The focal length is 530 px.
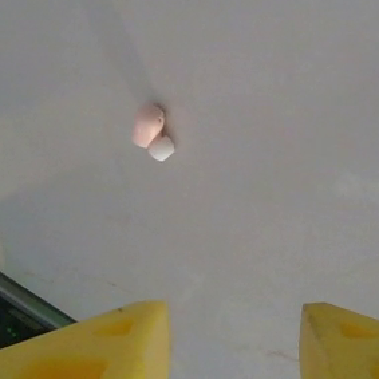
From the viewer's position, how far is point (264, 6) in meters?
0.188

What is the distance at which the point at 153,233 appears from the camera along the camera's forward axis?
11.46 inches

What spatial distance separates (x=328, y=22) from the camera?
0.172m

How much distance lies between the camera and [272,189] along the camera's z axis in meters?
0.220

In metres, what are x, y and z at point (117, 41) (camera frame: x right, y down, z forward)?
(-0.035, -0.072, 0.253)

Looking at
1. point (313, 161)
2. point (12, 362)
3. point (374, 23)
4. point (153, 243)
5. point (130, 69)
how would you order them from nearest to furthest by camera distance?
point (12, 362), point (374, 23), point (313, 161), point (130, 69), point (153, 243)

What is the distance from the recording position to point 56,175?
341 mm

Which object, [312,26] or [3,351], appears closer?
[3,351]

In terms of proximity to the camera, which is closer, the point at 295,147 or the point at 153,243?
the point at 295,147

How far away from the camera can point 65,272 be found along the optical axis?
385 mm

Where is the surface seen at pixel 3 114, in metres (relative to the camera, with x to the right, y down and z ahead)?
(-0.125, -0.051, 0.361)

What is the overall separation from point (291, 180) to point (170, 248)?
9.7 cm

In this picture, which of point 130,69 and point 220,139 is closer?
point 220,139

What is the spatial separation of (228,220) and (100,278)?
136mm

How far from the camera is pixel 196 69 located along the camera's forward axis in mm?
224

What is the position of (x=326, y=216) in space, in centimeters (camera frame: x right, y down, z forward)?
(5.4, 1.0, 20.5)

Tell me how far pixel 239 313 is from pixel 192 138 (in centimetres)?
9.1

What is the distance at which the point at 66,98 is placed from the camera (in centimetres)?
30.1

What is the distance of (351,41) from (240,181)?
82 millimetres

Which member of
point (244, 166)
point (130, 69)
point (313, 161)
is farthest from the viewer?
point (130, 69)

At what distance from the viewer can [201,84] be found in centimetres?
22.5

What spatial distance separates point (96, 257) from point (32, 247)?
83 mm

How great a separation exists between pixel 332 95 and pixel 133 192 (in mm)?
138
